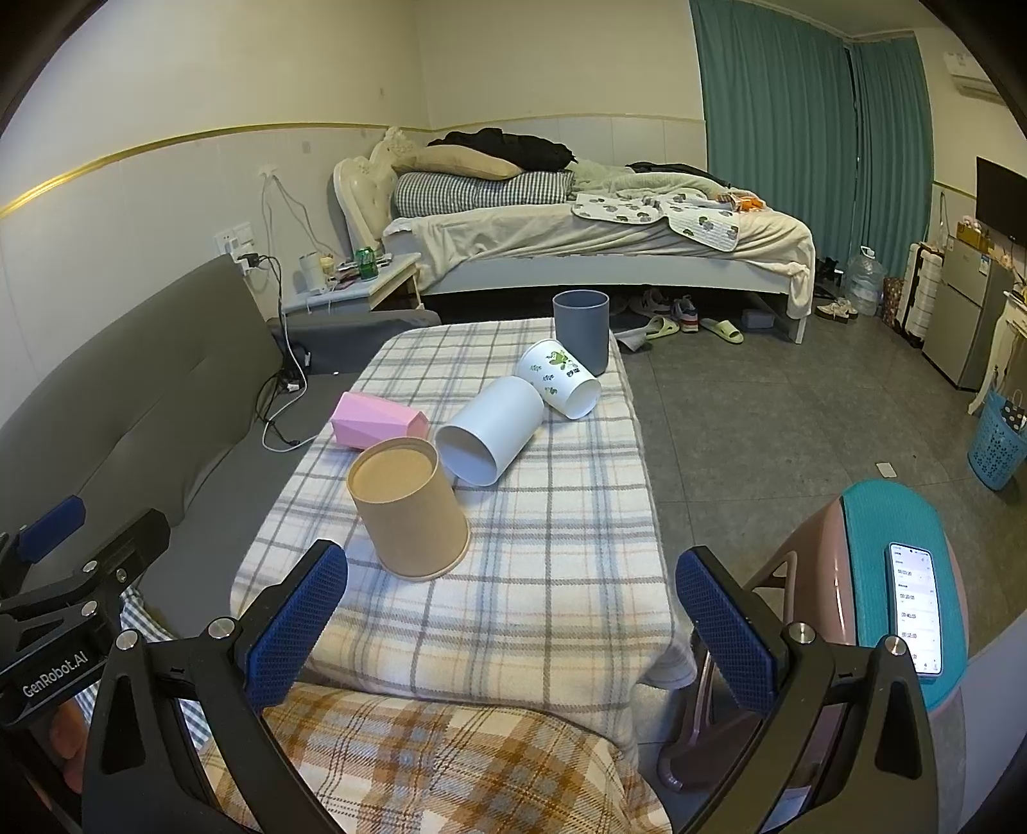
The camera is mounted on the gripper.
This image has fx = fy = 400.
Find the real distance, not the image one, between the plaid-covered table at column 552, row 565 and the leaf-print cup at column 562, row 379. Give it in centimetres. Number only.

20.3

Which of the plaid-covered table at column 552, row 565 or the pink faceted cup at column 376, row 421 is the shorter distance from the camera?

plaid-covered table

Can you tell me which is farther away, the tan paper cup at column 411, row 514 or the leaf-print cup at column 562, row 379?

leaf-print cup

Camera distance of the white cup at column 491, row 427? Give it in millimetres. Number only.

351

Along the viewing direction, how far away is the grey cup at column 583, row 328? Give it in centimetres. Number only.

46.4

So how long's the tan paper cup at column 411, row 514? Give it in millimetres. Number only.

117

